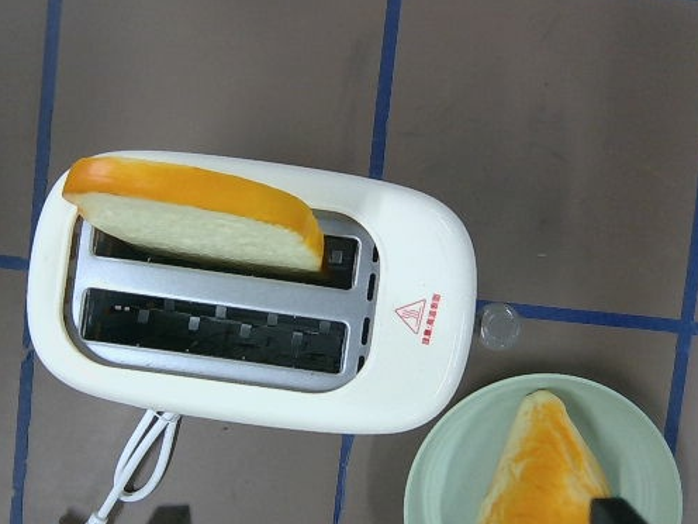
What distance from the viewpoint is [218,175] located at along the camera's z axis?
0.242m

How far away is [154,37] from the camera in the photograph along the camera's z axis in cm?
47.3

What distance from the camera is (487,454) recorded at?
0.485 meters

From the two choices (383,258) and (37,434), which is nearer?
(383,258)

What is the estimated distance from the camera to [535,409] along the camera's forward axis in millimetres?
458

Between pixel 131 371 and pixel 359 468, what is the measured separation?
23.1 cm

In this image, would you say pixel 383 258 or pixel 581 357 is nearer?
pixel 383 258

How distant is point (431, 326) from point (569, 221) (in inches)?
8.40

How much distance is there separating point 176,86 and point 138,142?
50mm

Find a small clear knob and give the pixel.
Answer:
[500, 326]

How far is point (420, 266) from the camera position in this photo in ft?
1.039

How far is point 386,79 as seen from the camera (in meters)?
0.475

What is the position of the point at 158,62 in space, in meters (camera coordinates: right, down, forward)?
(-0.138, -0.145, 0.474)

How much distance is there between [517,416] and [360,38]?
295 millimetres

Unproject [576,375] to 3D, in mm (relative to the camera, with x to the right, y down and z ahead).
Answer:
(169, 85, 485)

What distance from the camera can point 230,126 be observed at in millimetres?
476

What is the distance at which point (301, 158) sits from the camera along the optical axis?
0.477 m
